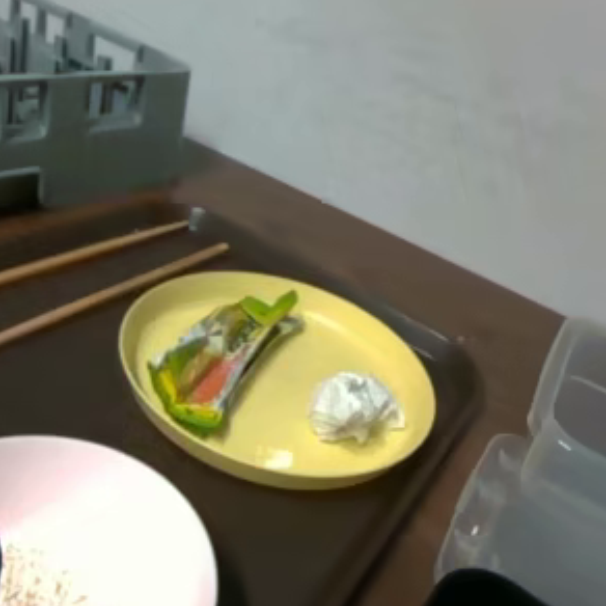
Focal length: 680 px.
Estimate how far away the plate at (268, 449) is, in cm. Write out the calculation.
Physical span ~ 18.2 cm
Edge pixels: (122, 330), (429, 433)
Span in pixels = sqrt((429 - 122)**2 + (433 - 330)**2) = 324 px
Depth = focal length * physical span / span in pixels = 680 * 18.2 / 324 = 38.2 cm
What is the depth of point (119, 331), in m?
0.400
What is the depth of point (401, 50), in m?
0.596
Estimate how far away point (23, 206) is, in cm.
49.7
